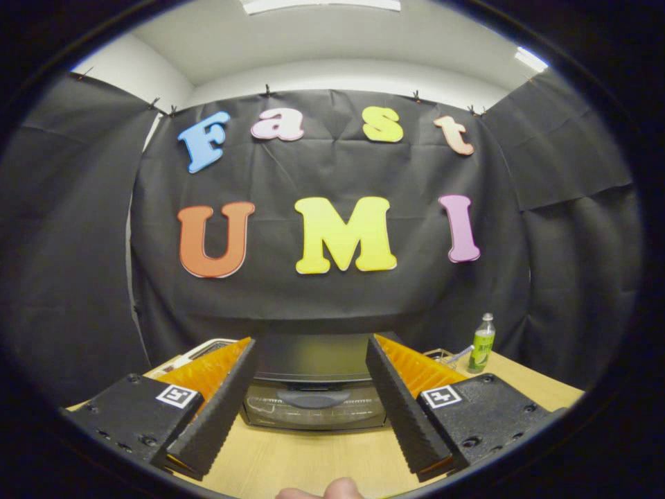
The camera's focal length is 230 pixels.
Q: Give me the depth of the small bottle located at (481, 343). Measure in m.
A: 0.441 meters.
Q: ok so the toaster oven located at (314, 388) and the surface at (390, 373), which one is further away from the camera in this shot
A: The toaster oven located at (314, 388).
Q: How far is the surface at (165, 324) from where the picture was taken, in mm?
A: 644 millimeters.
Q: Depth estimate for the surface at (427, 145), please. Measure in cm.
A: 87.6 centimeters.
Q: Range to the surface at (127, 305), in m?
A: 0.576 meters.
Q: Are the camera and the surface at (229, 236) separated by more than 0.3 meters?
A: Yep.
